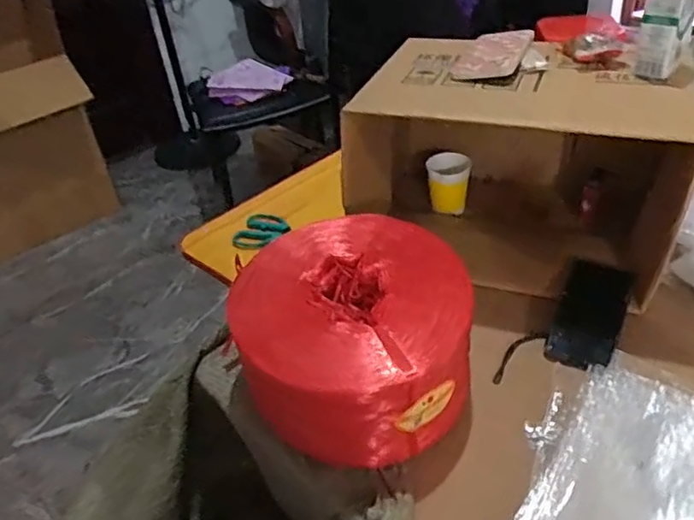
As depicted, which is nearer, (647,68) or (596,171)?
(647,68)

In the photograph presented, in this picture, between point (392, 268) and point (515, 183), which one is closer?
point (392, 268)

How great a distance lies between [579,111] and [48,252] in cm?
183.6

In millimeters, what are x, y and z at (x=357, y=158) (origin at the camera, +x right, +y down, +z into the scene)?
(15, -138, 803)

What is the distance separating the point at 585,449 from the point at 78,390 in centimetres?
148.9

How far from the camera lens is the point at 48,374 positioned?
5.331 feet

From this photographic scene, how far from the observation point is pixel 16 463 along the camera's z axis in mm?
1504

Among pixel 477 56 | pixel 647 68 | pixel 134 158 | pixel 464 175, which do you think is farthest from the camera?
pixel 134 158

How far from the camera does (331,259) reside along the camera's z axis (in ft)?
2.27

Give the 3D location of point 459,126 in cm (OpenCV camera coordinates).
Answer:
(19.1, -22.7, 99.9)

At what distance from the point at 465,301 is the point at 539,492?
193 millimetres

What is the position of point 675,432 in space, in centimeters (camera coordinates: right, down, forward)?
(31.8, 16.7, 56.9)

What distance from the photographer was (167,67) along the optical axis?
253.4cm

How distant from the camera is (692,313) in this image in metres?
0.74

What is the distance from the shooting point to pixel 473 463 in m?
0.74

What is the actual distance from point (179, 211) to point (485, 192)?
1699mm

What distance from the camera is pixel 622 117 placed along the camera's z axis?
67.5 cm

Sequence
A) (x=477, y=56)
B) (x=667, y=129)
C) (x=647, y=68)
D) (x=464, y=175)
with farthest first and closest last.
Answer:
1. (x=464, y=175)
2. (x=477, y=56)
3. (x=647, y=68)
4. (x=667, y=129)

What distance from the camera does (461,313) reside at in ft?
1.97

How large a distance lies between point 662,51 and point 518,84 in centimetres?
16.9

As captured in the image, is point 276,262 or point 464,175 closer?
point 276,262

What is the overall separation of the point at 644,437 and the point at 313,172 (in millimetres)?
787

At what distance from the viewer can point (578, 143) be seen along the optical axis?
96.7 cm
